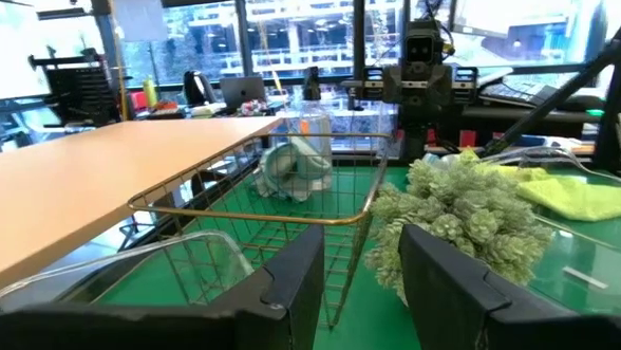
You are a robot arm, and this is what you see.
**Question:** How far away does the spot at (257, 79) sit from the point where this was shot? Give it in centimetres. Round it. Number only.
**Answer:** 243

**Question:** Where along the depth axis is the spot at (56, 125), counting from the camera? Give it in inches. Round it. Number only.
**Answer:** 91

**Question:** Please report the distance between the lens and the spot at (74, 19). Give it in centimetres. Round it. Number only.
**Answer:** 344

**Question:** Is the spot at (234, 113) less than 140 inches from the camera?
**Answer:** yes

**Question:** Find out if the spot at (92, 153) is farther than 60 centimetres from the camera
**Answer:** yes

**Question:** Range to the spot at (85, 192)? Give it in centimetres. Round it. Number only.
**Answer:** 65

